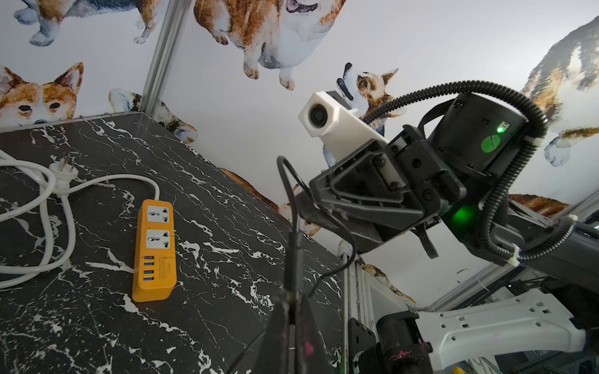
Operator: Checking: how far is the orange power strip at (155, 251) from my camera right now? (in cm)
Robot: 34 cm.
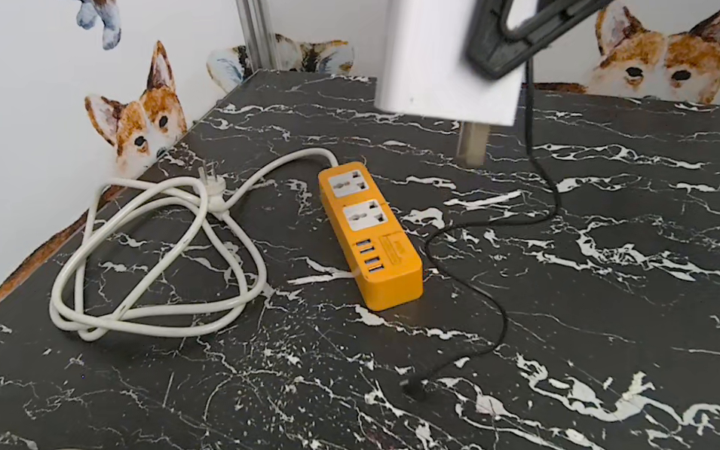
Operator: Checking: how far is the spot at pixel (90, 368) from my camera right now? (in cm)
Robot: 40 cm.
